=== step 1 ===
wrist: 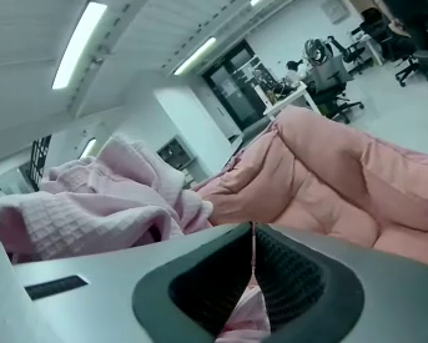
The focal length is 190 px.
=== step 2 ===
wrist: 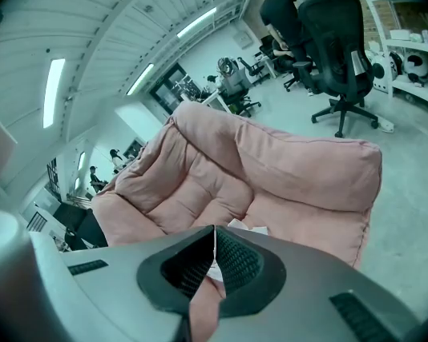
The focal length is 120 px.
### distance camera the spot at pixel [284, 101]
177.2 centimeters

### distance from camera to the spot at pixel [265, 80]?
323.7 centimeters

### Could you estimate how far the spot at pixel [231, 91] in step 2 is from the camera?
206.8 centimeters

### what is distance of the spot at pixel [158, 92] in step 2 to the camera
401.0 centimeters

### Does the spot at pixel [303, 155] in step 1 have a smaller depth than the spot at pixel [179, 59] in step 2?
yes

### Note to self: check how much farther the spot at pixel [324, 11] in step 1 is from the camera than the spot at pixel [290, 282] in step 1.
283.9 centimeters

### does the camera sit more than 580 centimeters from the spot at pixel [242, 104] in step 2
no

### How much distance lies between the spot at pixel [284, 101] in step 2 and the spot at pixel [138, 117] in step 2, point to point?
403.7 centimeters

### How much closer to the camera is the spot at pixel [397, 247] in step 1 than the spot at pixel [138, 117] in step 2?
301.5 centimeters

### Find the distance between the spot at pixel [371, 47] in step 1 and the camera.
239.8 centimeters

